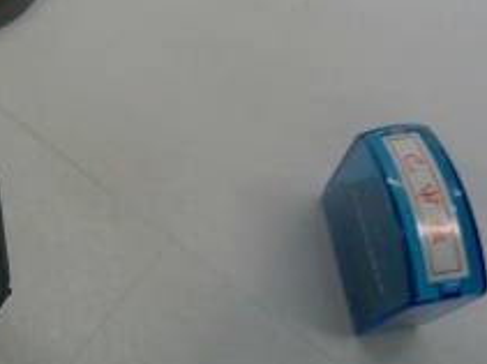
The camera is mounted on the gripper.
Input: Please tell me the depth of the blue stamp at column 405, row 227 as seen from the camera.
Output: 12.3 centimeters
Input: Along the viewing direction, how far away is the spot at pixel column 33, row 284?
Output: 17.0 centimeters
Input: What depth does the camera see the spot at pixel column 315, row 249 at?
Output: 17.8 centimeters
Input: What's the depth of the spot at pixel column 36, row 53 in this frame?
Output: 20.7 centimeters
